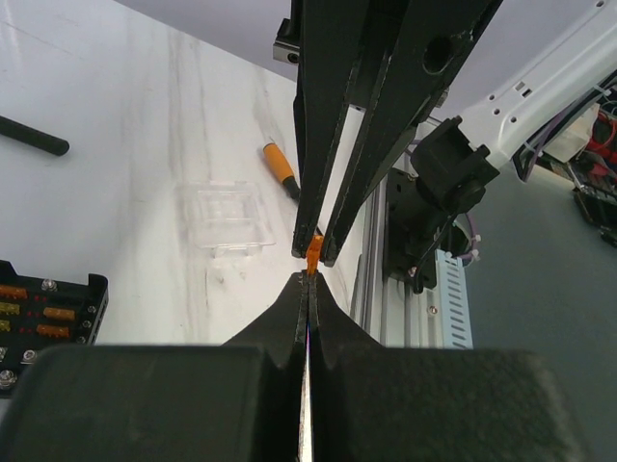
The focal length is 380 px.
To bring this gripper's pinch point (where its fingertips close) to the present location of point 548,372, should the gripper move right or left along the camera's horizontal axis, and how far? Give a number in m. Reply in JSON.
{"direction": "right", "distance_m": 0.027}

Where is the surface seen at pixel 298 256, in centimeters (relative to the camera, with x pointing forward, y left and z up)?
(14.6, 0.4, -0.9)

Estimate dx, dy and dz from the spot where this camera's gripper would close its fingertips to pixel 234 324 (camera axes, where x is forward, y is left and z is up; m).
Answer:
(0.197, 0.062, -0.067)

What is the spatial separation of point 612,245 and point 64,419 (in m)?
0.890

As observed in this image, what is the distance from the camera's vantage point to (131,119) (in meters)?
0.452

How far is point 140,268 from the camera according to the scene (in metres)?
0.346

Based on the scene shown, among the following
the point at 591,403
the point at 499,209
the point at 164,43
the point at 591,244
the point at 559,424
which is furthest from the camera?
the point at 591,244

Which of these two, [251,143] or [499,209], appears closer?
[251,143]

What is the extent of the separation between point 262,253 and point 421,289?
0.189m

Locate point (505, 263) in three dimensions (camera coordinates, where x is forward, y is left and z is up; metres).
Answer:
(0.548, -0.288, -0.045)

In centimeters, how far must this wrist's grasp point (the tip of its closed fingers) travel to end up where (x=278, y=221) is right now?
29.1

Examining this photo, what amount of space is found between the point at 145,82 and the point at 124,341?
1.172ft

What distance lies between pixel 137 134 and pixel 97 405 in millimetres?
469

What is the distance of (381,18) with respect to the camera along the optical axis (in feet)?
0.382

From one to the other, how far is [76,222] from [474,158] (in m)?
0.393

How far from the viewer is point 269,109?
1.847ft

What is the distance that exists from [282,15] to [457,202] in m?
0.416

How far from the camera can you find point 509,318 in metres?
0.483

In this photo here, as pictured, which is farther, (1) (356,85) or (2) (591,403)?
(2) (591,403)

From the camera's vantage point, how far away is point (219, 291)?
0.361 m

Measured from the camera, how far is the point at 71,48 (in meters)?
0.488

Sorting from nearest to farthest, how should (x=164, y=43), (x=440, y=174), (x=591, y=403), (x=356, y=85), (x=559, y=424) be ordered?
(x=559, y=424)
(x=356, y=85)
(x=440, y=174)
(x=591, y=403)
(x=164, y=43)

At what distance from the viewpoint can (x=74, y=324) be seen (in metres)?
0.274

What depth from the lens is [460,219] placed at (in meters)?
0.559

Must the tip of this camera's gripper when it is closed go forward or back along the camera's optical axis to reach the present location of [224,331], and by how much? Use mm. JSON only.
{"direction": "forward", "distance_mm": 189}

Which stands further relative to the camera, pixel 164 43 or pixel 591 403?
pixel 164 43

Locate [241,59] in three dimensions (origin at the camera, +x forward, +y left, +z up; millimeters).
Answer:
(619, 111, 287)
